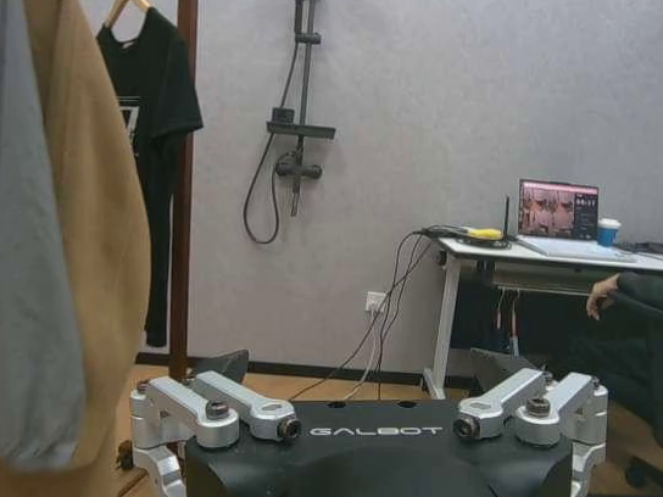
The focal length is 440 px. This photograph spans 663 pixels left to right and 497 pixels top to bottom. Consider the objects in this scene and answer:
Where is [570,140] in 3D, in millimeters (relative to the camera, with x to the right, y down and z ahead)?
(966, -436, 1771)

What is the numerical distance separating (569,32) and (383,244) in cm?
109.7

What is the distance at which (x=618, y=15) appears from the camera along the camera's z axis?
1.691 meters

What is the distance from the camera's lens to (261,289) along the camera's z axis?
183.4 cm

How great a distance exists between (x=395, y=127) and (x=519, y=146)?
50.9cm

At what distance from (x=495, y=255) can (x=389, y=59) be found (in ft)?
2.791

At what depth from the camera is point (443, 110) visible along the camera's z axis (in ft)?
5.658

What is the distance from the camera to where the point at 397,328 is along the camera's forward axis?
1896 mm

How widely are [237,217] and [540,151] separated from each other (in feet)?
4.100

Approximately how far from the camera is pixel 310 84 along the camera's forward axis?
168.3cm

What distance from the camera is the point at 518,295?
1435mm

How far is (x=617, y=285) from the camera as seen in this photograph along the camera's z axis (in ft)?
3.786

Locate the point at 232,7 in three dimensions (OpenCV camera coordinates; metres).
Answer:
(-0.370, -0.899, 1.611)

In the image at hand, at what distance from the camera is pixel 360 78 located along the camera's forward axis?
66.45 inches
